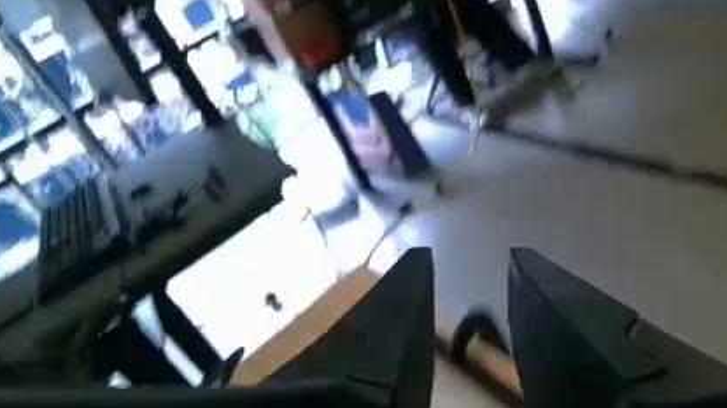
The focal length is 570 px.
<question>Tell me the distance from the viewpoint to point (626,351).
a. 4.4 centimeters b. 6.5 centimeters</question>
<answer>b</answer>
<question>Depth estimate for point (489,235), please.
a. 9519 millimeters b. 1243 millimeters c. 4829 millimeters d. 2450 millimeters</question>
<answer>d</answer>
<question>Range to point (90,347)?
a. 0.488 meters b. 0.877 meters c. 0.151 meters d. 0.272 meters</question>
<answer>b</answer>
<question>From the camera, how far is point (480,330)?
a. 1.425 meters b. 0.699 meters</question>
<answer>b</answer>
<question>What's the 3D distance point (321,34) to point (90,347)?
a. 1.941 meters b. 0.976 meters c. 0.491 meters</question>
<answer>a</answer>
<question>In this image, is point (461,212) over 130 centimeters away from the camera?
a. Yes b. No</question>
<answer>a</answer>
